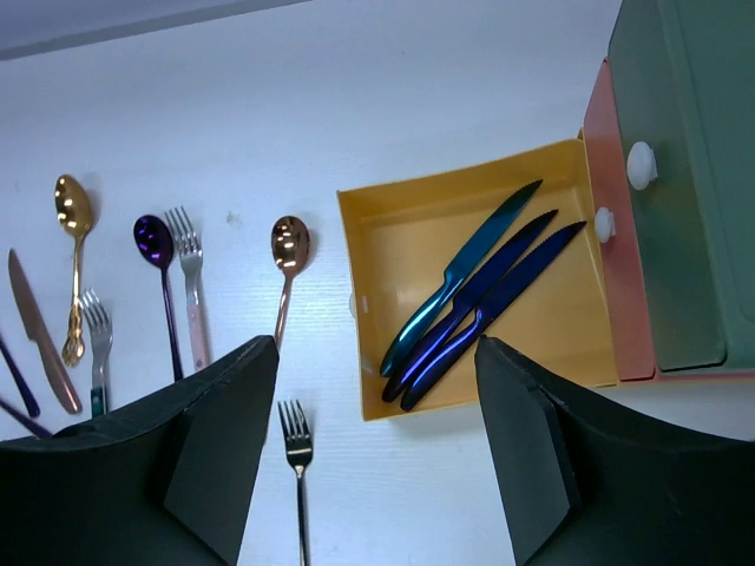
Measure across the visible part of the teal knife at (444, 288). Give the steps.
Real span ≈ 20.2 cm
Edge pixels: (381, 370), (525, 185)
Span in pixels = sqrt((525 - 381)^2 + (370 - 185)^2) = 234 px
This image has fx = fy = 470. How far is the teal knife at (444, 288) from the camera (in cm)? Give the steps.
Depth = focal length * real span / span in pixels = 470 * 20.2 / 234 = 40.6 cm
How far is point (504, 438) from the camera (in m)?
0.115
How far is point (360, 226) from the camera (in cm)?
42.7
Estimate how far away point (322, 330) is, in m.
0.419
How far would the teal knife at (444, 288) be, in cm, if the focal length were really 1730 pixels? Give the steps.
Depth = focal length * real span / span in pixels = 1730 * 20.2 / 234 = 149.3 cm
